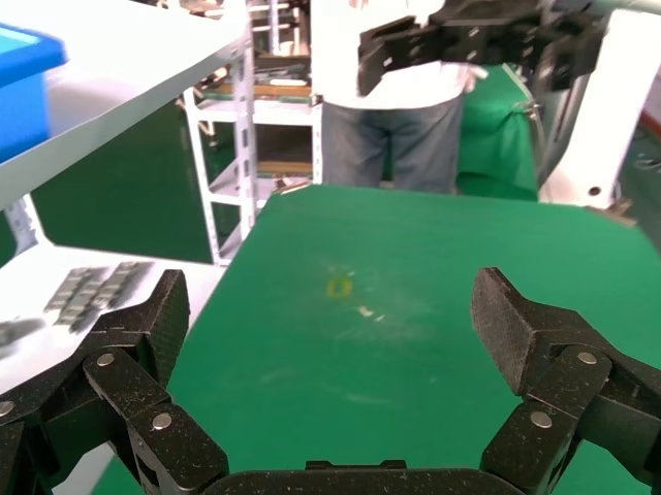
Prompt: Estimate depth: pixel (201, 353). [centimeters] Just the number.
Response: 45.5

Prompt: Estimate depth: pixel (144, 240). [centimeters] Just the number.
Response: 179.0

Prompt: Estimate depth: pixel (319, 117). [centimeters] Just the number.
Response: 124.6

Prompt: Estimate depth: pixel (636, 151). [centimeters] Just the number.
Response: 267.9

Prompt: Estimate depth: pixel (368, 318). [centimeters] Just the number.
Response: 51.0

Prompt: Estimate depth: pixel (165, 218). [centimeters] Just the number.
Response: 193.1

